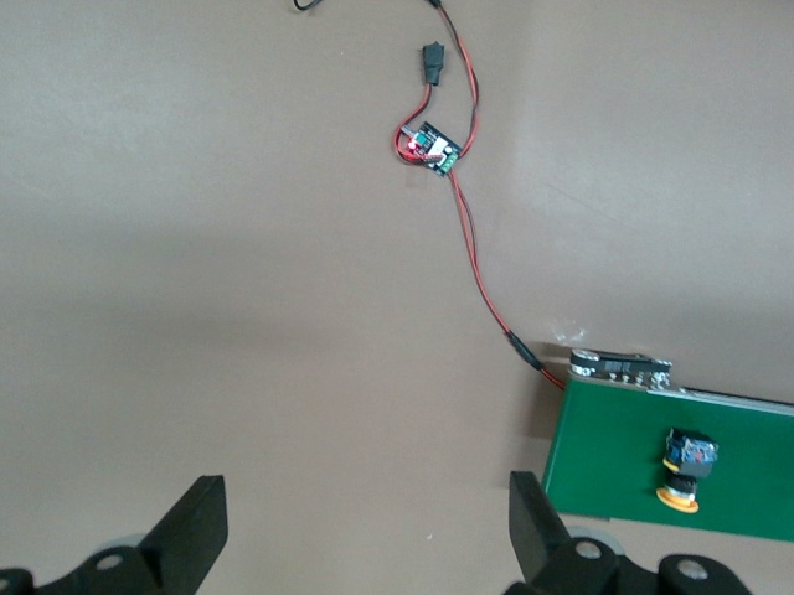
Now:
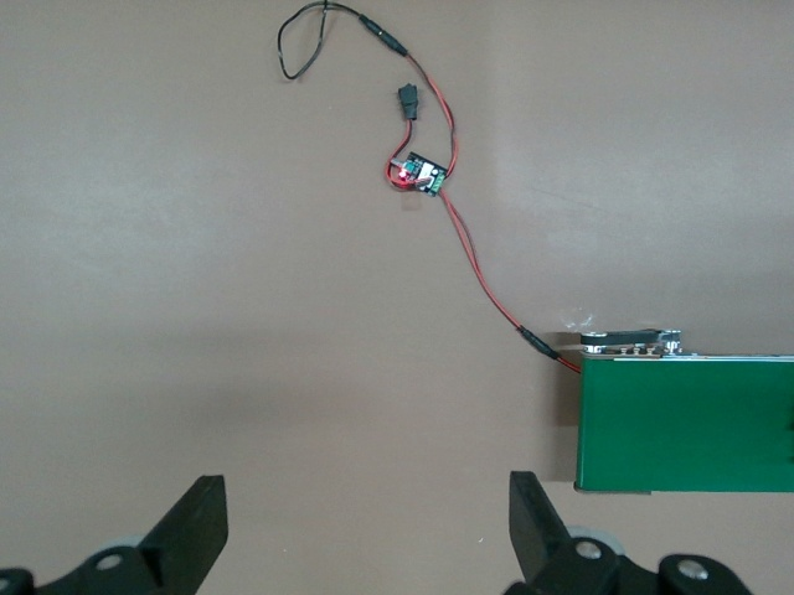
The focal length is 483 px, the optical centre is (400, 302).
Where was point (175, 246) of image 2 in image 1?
[142, 183]
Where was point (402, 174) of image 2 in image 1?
[411, 145]
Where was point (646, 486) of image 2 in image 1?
[607, 512]
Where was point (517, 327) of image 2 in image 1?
[506, 331]
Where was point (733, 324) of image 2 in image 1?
[723, 360]
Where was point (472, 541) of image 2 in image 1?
[421, 536]
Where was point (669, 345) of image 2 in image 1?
[657, 375]
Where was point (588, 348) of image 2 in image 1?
[577, 369]
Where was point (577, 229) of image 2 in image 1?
[587, 238]
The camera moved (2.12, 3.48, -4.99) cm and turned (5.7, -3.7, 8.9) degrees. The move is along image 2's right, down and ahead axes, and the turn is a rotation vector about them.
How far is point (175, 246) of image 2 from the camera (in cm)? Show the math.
Same point in image 1: (142, 183)
Lens distortion: small
Corrected for the turn = (142, 183) rotated by (-5.7, 3.7, -8.9) degrees = (173, 272)
Parallax in y = 272 - 246 = 26 px
Pixels from centre = 272 - 302 = -30 px
Depth = (focal length * move down - pixels from centre * move ahead) / parallax = (483 * 3.48 - (-30) * (-4.99)) / 26 = (1680.84 - 149.7) / 26 = 1531.14 / 26 = 58.9 cm
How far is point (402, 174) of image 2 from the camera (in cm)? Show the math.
Same point in image 1: (411, 145)
Lens distortion: small
Corrected for the turn = (411, 145) rotated by (-5.7, 3.7, -8.9) degrees = (421, 194)
Parallax in y = 194 - 174 = 20 px
Pixels from centre = 194 - 302 = -108 px
Depth = (focal length * move down - pixels from centre * move ahead) / parallax = (483 * 3.48 - (-108) * (-4.99)) / 20 = (1680.84 - 538.92) / 20 = 1141.92 / 20 = 57.1 cm
